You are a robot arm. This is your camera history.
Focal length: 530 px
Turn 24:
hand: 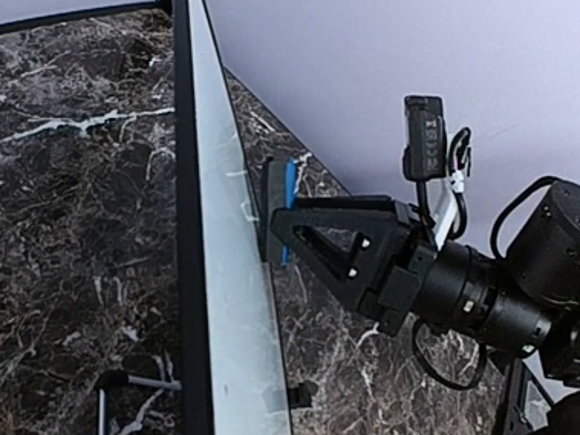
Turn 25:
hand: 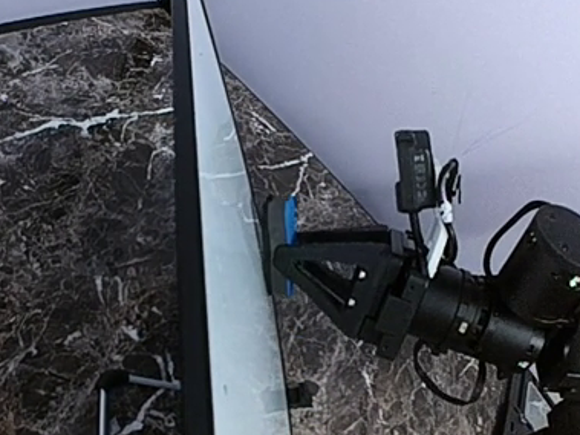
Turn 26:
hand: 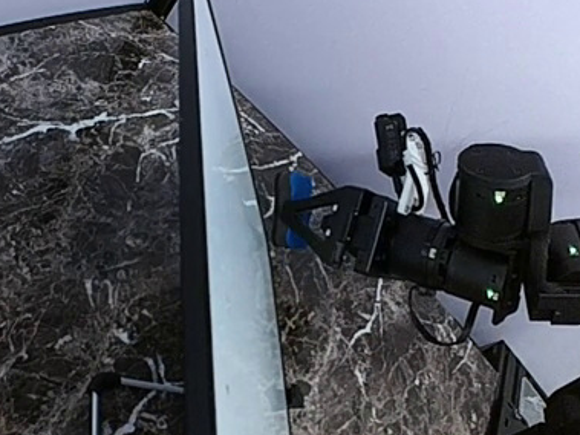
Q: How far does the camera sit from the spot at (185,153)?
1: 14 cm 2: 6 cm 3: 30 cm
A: 1
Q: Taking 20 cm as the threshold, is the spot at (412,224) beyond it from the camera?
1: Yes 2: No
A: 1
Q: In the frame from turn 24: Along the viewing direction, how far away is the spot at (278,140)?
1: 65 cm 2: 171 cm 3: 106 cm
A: 1
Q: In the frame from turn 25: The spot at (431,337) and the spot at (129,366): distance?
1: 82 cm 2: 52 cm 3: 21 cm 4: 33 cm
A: 3
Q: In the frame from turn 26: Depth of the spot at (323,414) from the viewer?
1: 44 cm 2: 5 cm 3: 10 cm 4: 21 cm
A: 1
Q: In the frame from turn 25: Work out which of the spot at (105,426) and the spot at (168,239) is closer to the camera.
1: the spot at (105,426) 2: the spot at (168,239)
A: 1
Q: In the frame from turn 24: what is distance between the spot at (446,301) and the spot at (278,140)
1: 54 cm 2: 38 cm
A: 2
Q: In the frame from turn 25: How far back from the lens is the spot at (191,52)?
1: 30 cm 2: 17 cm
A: 2
